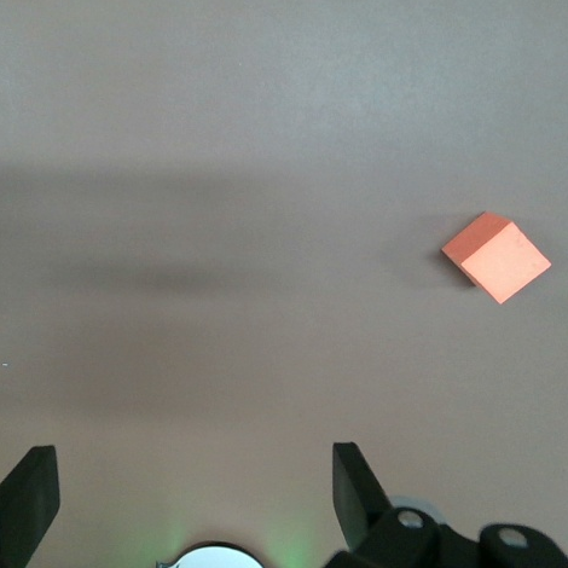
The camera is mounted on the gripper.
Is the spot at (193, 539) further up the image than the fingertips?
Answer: No.
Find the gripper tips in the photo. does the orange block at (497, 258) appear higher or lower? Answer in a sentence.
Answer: In the photo, the orange block at (497, 258) appears higher than the gripper tips.
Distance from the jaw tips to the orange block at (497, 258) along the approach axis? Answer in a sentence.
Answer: The orange block at (497, 258) lies ahead of the gripper tips, along the gripper axis, by 296 millimetres.
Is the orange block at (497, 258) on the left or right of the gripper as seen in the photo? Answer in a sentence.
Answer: For alignment with the orange block at (497, 258), the direction of travel is right.
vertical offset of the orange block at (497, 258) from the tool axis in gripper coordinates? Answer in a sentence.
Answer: The up/down move of the end effector in its own frame that lines it up with the orange block at (497, 258) is 47 millimetres up.
